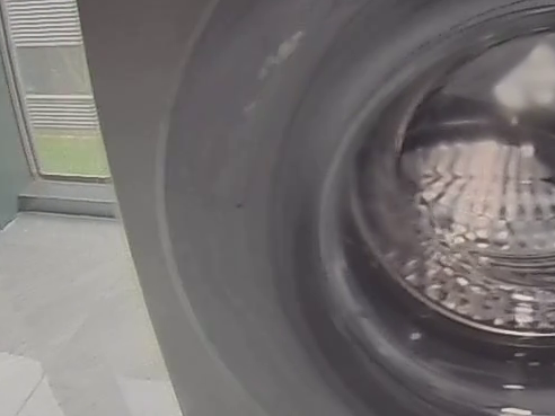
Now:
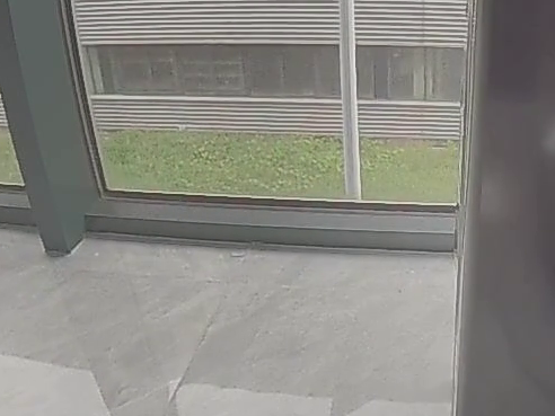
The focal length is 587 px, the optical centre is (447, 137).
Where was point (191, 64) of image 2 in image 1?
hidden
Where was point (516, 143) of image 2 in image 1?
[117, 93]
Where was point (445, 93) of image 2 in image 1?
hidden
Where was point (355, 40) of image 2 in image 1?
hidden
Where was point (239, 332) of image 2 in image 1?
[133, 298]
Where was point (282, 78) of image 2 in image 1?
hidden
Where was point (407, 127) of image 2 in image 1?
hidden
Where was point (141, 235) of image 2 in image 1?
[68, 213]
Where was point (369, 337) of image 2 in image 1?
hidden
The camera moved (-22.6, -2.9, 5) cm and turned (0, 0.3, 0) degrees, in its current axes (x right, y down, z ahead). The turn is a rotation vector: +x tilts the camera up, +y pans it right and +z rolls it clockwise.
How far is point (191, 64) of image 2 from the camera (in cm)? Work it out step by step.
In image 1: hidden, so can't triangulate
Estimated depth ~ 103.7 cm
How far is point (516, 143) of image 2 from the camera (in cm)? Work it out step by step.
In image 1: (117, 93)
Lens distortion: too large to triangulate
Estimated depth ~ 26.4 cm
